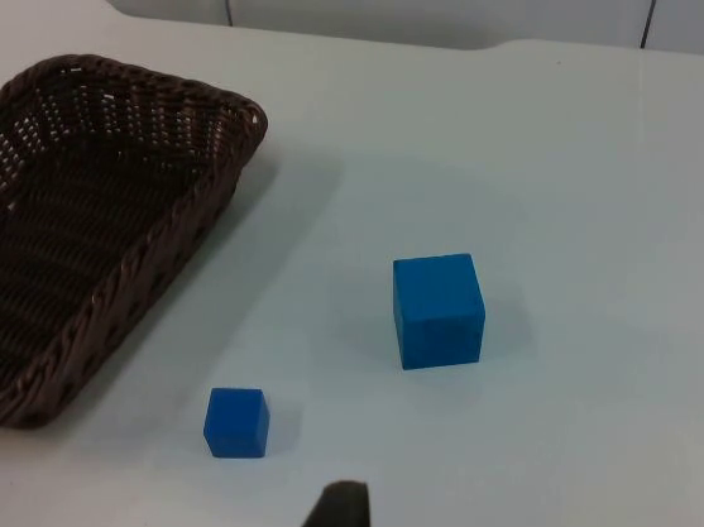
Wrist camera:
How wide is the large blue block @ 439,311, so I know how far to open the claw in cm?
5.3 centimeters
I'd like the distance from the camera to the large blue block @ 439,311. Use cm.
44.9 centimeters
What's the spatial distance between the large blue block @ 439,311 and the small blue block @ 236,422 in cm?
13.1 centimeters
